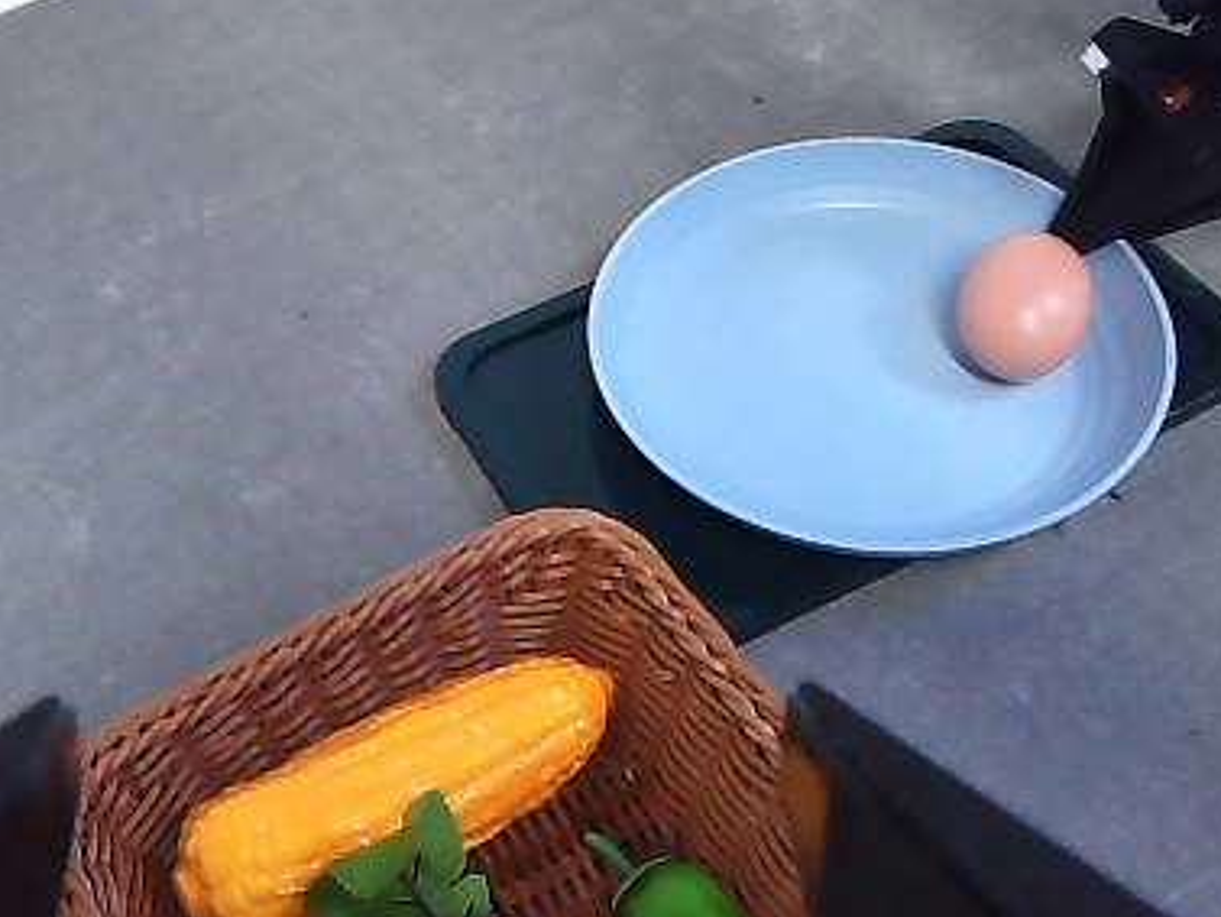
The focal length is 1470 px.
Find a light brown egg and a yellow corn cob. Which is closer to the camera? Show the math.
Light brown egg: at (1028, 293), depth ≈ 54.3 cm
Yellow corn cob: at (493, 740), depth ≈ 42.6 cm
Depths: 42.6 < 54.3
Closer to the camera: yellow corn cob
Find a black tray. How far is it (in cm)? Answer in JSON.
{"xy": [516, 383], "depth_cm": 58.1}
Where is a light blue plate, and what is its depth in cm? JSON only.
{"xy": [775, 361], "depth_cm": 57.3}
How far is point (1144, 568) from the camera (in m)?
0.500
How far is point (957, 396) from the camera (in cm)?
55.3
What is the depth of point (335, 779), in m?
0.414
